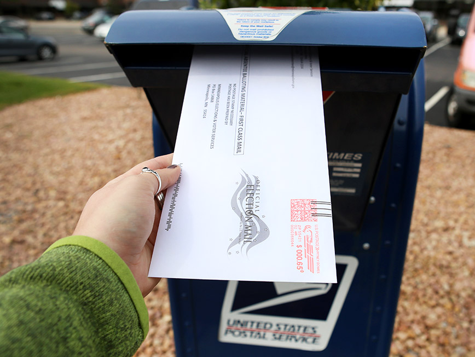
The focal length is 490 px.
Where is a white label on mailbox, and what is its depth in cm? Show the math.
Pixel: (285, 311)
Opposite edges: (219, 326), (345, 297)
Span in the image = sqrt((345 - 219)^2 + (326 - 297)^2) = 129 px
Real span ≈ 29.4 cm
Depth = focal length * real span / span in the image = 490 * 29.4 / 129 = 111.7 cm
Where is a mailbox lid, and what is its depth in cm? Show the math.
Pixel: (291, 34)
Opposite edges: (112, 27), (423, 29)
Span in the image = sqrt((423 - 112)^2 + (29 - 27)^2) = 311 px
Real span ≈ 48.0 cm
Depth = focal length * real span / span in the image = 490 * 48.0 / 311 = 75.6 cm
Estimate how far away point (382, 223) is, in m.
1.018
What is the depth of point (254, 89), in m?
0.772
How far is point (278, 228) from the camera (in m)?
0.685
